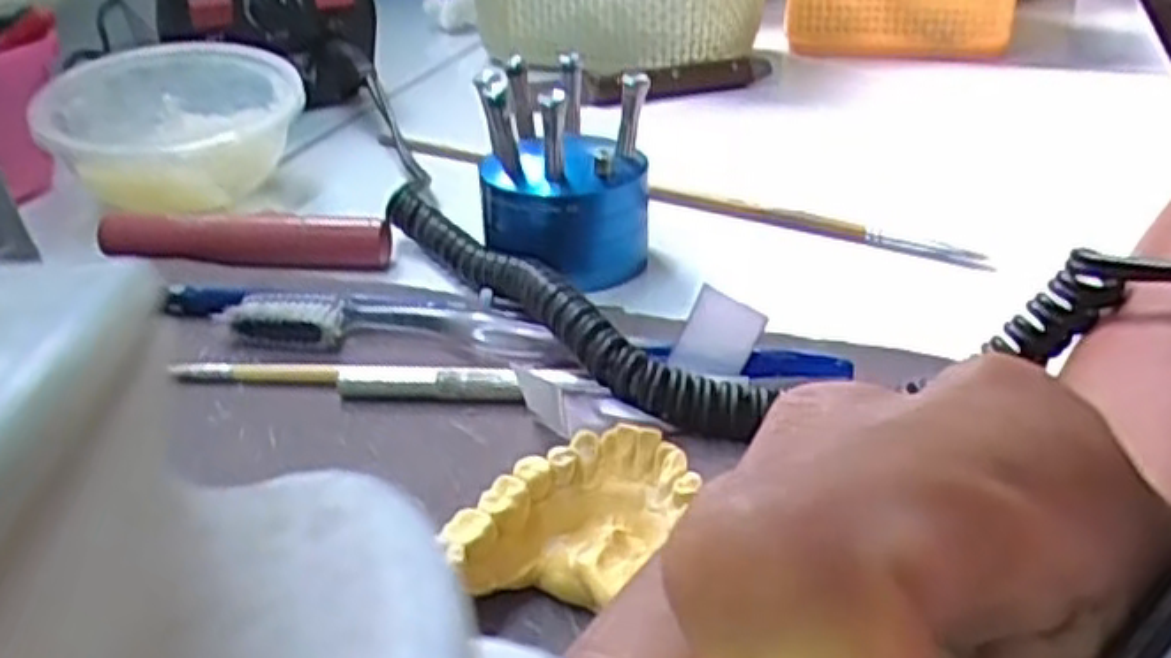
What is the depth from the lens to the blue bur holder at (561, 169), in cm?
38.5
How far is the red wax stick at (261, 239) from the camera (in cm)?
40.6
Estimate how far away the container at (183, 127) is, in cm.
46.1
